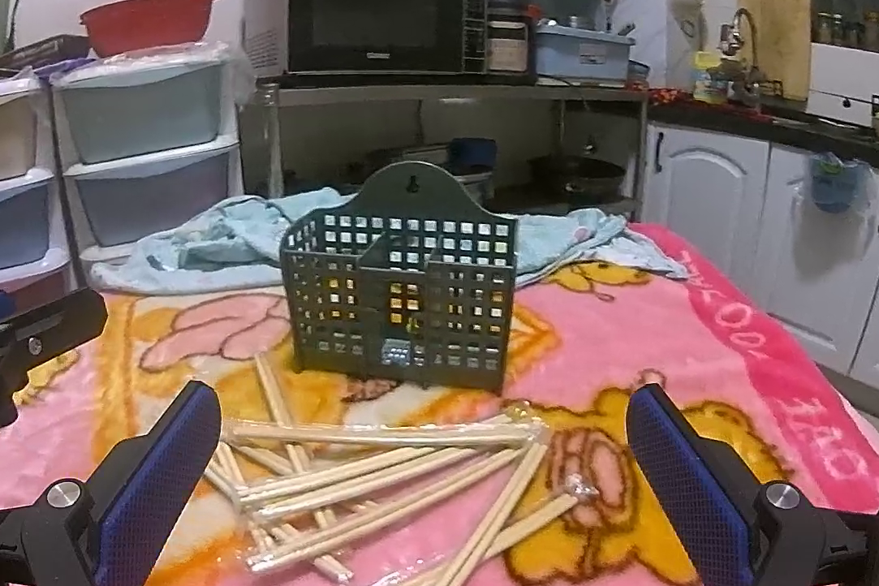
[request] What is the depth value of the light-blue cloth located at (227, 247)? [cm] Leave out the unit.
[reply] 59.6
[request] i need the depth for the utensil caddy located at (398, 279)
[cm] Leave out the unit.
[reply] 35.6
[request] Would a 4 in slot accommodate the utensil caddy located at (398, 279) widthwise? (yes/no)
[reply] no
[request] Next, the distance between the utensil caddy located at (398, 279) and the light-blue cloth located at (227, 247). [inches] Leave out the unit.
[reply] 13.1
